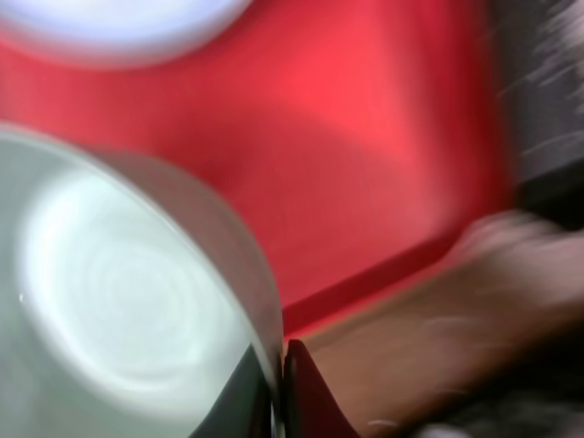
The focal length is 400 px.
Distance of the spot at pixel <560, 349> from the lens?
I'd estimate 31.4 centimeters.
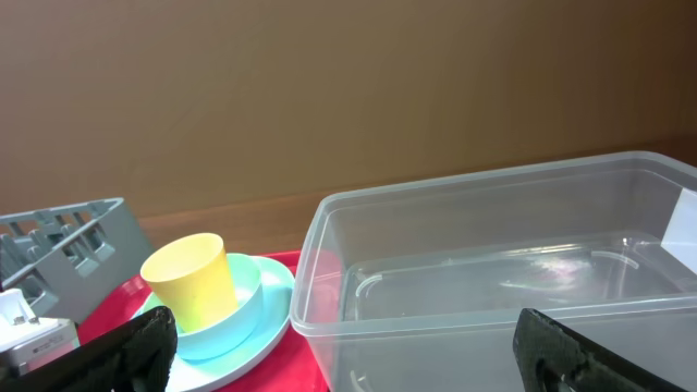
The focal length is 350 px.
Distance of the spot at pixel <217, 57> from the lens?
I'd estimate 55.3 centimeters.
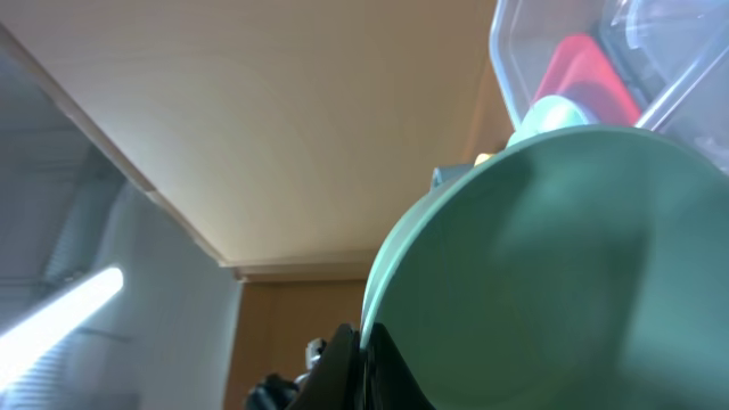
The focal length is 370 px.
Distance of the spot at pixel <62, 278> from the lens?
I'd estimate 180.9 centimeters.
